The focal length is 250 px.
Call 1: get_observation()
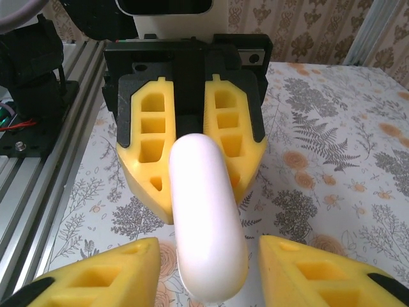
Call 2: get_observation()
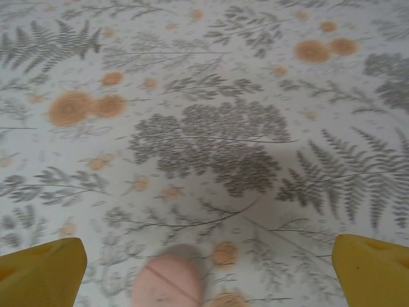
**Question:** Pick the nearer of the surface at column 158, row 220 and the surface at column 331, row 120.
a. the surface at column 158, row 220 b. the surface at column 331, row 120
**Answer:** a

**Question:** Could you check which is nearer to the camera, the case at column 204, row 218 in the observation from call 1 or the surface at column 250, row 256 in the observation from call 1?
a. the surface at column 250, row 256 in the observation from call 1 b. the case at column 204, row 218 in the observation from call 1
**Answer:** b

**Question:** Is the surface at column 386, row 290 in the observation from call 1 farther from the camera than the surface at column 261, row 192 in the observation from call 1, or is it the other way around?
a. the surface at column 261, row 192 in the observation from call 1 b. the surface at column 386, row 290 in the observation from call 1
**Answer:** a

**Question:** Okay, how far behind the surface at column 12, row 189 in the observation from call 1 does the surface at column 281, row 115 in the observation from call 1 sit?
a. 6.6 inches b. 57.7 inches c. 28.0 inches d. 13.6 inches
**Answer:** a

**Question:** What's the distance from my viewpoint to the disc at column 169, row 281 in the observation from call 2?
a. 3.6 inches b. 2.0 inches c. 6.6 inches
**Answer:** c

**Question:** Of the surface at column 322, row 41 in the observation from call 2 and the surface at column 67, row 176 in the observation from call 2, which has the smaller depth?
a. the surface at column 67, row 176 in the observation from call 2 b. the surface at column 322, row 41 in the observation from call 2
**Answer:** a

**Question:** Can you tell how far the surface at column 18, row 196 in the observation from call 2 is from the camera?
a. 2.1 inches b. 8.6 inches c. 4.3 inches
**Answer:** b

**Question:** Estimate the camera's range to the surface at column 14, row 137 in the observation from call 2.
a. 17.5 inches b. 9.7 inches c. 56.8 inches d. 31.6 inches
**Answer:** b

